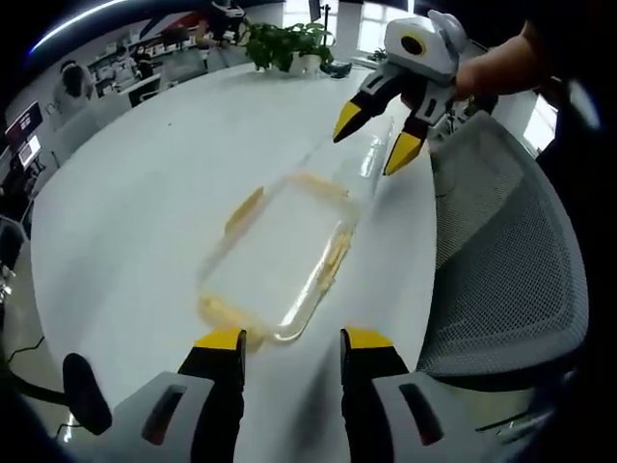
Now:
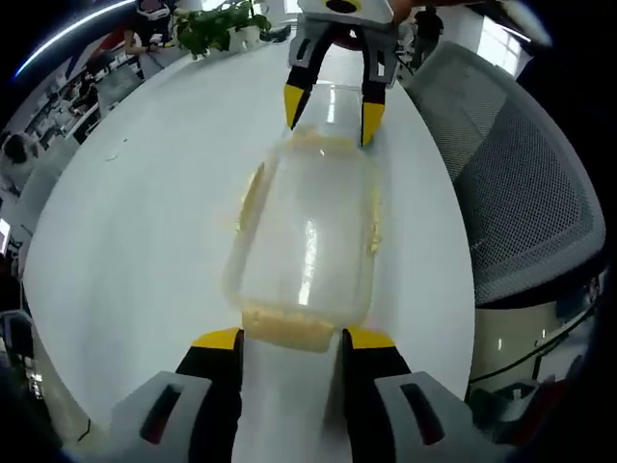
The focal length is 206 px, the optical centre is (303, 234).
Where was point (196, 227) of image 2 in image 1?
[196, 219]
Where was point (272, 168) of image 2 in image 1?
[273, 193]
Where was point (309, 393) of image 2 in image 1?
hidden
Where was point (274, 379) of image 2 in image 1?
hidden
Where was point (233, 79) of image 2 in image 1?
[280, 101]
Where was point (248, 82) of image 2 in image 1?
[290, 108]
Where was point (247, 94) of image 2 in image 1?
[284, 119]
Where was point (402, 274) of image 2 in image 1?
[342, 317]
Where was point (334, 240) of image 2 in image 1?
[294, 268]
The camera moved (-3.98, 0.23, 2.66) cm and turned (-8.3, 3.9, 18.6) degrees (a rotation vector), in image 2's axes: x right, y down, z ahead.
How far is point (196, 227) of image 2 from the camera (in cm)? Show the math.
In image 1: (196, 219)
Lens distortion: too large to triangulate
Estimated depth: about 17.7 cm
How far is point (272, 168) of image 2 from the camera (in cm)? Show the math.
In image 1: (273, 193)
Lens distortion: small
Without the rotation = (273, 193) rotated by (8.3, -3.9, -18.6) degrees = (240, 175)
Parallax in x = 240 - 272 = -32 px
Pixels from centre = 240 - 303 = -63 px
Depth = (focal length * move right - pixels from centre * move ahead) / parallax = (206 * (-3.98) - (-63) * 2.66) / (-32) = (-819.88 - (-167.58)) / (-32) = -652.3 / (-32) = 20.4 cm
